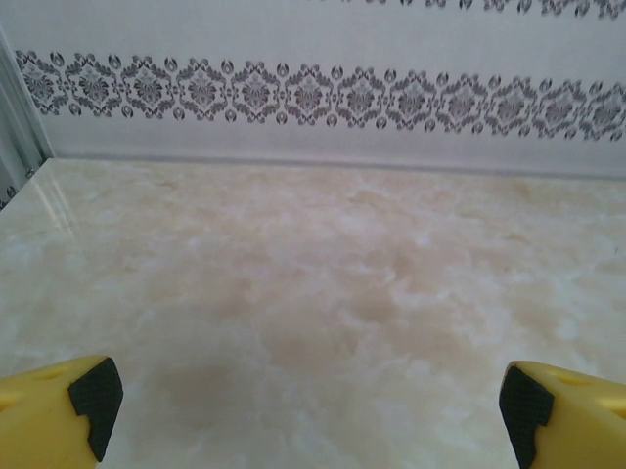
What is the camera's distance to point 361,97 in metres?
0.441

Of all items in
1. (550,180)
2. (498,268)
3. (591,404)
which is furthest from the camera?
(550,180)

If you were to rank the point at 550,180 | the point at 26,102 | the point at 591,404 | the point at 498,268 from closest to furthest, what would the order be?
the point at 591,404, the point at 498,268, the point at 26,102, the point at 550,180

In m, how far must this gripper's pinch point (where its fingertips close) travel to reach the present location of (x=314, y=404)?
0.174

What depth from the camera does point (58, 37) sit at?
0.394 meters

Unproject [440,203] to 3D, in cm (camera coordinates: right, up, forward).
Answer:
(14.7, 3.7, 42.0)

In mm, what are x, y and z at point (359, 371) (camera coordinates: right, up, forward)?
(37, -94, 269)

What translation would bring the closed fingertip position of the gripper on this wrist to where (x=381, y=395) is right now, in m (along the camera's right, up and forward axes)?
(0.050, -0.072, 0.164)

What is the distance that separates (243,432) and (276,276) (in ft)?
0.425

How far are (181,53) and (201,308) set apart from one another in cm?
27.7

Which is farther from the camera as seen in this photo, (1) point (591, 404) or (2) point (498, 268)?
(2) point (498, 268)

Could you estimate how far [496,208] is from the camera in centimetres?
42.0

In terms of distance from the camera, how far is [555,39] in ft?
1.321

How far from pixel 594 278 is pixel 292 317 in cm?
27.9

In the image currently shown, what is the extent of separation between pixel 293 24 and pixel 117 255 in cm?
28.4

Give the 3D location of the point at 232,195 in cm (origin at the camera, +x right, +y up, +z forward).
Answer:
(-7.9, 4.4, 41.0)

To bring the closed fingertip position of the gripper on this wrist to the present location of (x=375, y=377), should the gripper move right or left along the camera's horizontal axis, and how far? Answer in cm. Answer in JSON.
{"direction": "right", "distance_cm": 4.7}

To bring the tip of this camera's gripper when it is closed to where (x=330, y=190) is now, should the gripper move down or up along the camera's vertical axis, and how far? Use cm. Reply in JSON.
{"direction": "up", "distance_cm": 8.7}

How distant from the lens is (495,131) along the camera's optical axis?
47.1 cm

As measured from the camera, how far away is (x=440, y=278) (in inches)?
13.33

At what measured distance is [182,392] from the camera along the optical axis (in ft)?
0.826

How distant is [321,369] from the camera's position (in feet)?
0.882

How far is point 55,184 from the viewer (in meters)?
0.407

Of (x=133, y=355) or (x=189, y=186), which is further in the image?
(x=189, y=186)

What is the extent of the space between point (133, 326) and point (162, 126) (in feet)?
0.883

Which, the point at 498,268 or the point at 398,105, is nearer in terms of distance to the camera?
the point at 498,268

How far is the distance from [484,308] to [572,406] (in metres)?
0.267
